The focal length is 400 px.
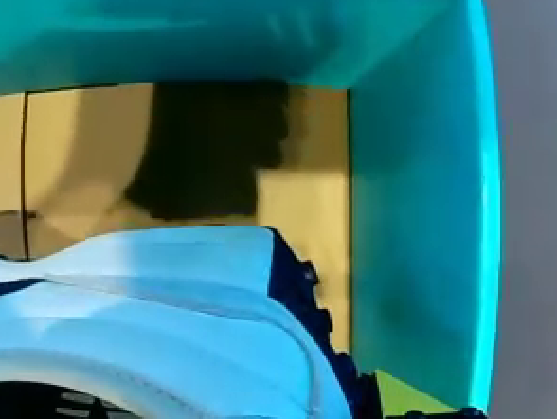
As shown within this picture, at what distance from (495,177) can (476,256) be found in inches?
1.05

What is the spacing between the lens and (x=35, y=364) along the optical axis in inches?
3.05

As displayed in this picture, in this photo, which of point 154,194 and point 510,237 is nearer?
point 154,194

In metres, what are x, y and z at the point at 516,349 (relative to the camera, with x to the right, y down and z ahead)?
(0.195, 0.119, 0.277)

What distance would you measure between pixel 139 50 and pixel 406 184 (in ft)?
0.468

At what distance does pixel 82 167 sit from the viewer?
0.227 meters

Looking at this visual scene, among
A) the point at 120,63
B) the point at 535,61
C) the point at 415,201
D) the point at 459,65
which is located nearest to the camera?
the point at 459,65

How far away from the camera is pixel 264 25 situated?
0.157 meters

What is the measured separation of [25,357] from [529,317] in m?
0.339

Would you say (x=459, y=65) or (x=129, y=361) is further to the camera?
(x=459, y=65)

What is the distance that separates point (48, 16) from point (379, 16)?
0.132m

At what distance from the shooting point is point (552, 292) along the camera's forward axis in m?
0.279

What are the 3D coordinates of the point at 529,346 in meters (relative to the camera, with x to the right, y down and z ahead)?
(0.211, 0.118, 0.279)

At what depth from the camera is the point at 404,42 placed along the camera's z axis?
160 millimetres

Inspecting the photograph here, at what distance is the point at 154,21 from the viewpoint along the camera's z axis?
14.8cm

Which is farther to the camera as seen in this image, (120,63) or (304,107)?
(304,107)

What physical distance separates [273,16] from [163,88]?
0.107m

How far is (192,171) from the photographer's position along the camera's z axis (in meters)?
0.236

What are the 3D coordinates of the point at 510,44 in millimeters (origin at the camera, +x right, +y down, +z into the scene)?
(182, -137, 264)

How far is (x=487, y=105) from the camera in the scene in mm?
112

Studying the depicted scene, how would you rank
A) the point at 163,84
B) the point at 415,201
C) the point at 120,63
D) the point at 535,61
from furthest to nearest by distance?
the point at 535,61
the point at 163,84
the point at 120,63
the point at 415,201

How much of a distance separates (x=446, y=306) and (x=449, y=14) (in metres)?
0.107

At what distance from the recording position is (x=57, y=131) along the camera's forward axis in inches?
8.79
